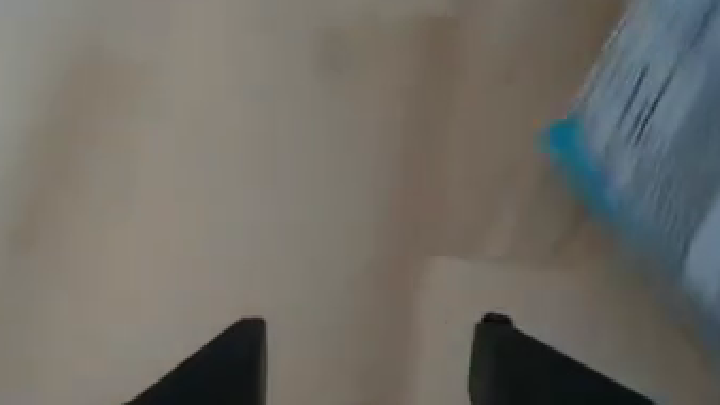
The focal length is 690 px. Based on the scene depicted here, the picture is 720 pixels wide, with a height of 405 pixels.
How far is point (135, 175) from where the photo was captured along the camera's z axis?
222 mm

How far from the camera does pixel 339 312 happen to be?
0.191 m

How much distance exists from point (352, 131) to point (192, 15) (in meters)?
0.080

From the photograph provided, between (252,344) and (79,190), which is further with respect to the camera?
(79,190)

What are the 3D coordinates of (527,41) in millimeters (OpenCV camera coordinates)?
(50, -49, 216)

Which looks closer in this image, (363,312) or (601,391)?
(601,391)

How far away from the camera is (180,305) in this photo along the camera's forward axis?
200 mm

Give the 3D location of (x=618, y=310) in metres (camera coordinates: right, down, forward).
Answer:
(0.065, 0.027, 0.178)

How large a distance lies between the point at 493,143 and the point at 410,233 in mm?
36

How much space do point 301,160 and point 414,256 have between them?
4.8 centimetres

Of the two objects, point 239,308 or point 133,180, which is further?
point 133,180

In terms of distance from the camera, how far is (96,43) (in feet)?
0.820

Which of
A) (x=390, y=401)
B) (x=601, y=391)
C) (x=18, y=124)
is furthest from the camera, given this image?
(x=18, y=124)

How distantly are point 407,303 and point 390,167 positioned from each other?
42 millimetres

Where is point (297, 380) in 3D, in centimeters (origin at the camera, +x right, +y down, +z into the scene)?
(-1.7, 4.8, 18.4)

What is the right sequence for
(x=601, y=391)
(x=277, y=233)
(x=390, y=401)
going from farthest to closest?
(x=277, y=233) → (x=390, y=401) → (x=601, y=391)

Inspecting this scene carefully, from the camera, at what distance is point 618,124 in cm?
15.7

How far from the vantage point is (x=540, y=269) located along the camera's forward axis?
0.185 metres

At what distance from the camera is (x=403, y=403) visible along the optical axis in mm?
177

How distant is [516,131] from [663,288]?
59mm

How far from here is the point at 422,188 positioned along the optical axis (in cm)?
20.2

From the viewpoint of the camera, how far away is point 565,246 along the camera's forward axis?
18.7 centimetres

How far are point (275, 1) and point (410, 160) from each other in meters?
0.081
